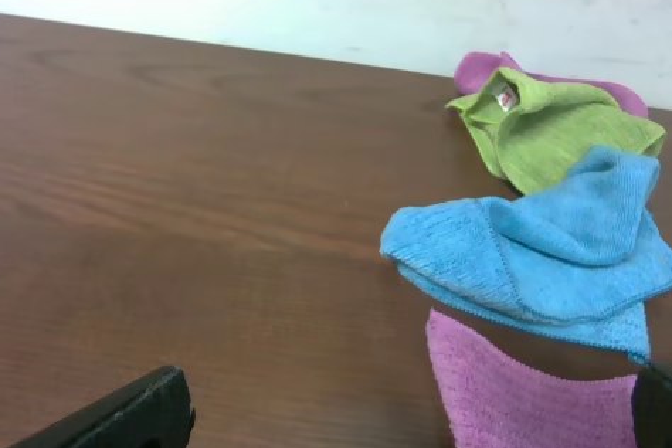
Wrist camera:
- Find: distance between gripper tips and the cloth at (552,261). Answer in m. Round it.
= 0.25
